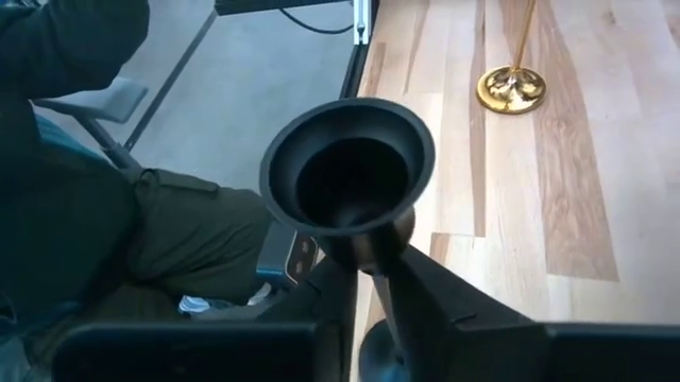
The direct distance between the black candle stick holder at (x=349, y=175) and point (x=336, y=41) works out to 198.9 centimeters.
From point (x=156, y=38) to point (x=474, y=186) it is 277.2 centimeters.
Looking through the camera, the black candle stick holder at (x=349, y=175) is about 9.4 centimeters away.
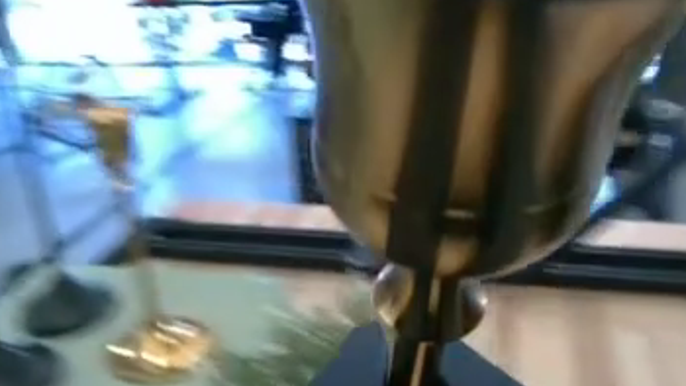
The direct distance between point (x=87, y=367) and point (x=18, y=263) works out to 269.4 centimeters.
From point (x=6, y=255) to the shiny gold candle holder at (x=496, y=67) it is 323.6 centimeters.
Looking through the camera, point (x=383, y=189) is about 7.1 centimeters away.
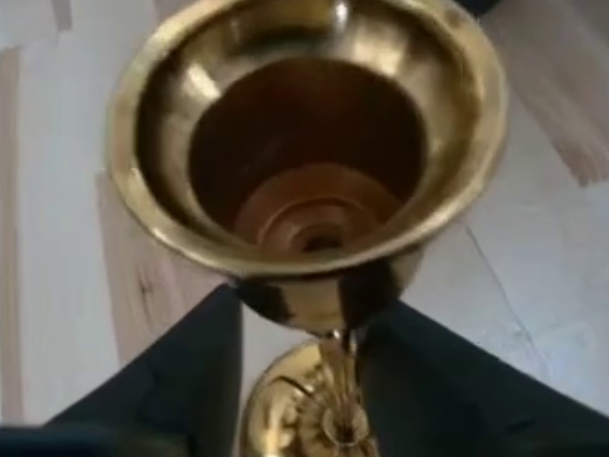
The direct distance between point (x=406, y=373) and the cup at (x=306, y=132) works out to 3.4 centimeters.
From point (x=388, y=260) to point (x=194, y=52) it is 3.0 centimeters.
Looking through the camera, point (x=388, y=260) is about 5.0 centimeters away.
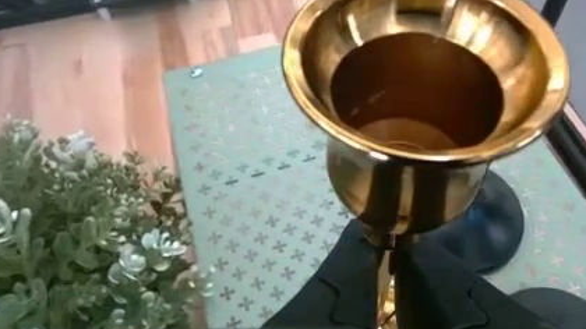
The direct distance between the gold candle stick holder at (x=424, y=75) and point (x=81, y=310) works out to 18.0 centimeters.
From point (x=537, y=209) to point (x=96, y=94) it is 45.4 centimeters.
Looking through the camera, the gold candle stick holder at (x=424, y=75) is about 9.6 centimeters away.
